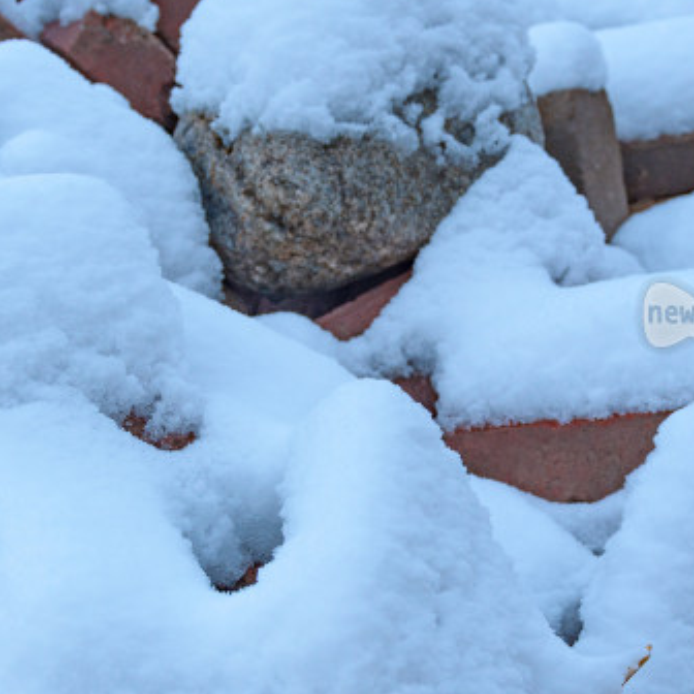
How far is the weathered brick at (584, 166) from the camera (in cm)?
232.6
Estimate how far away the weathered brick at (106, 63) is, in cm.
238.3
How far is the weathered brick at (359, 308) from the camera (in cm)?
203.7
